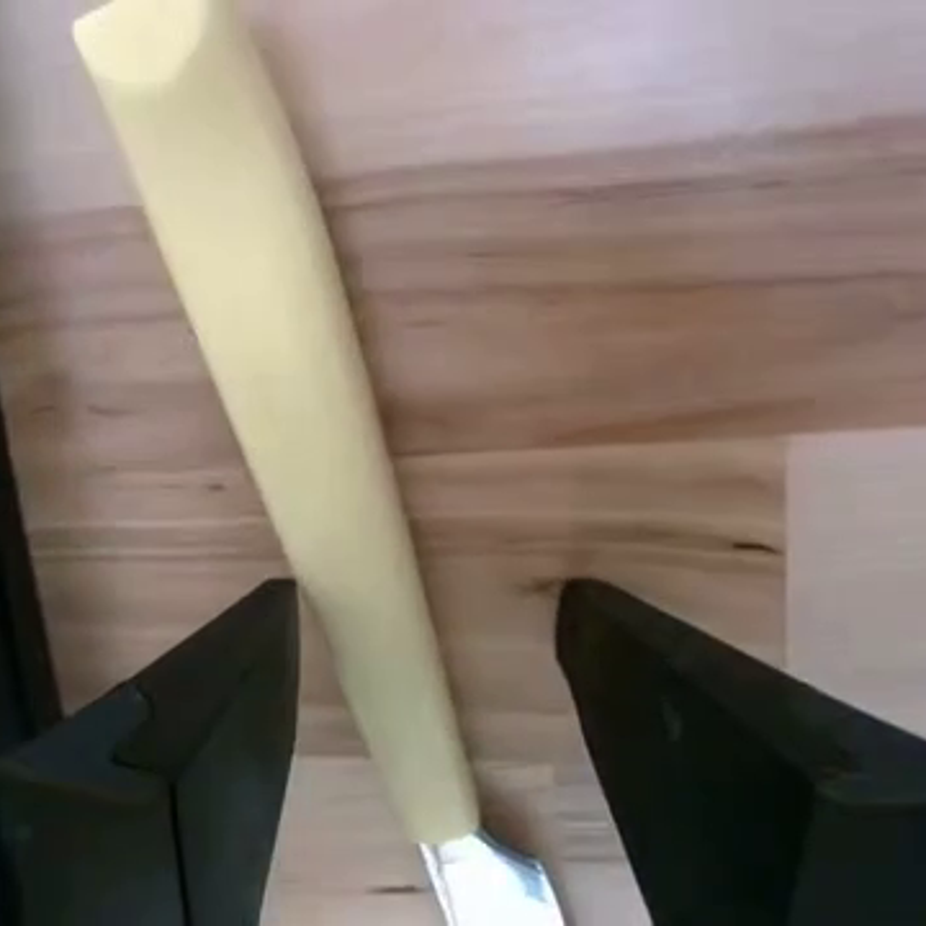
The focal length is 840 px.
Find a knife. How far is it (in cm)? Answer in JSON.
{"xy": [289, 438], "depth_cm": 10.0}
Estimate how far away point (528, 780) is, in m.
0.113
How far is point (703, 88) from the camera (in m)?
0.090
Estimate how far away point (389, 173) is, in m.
0.100
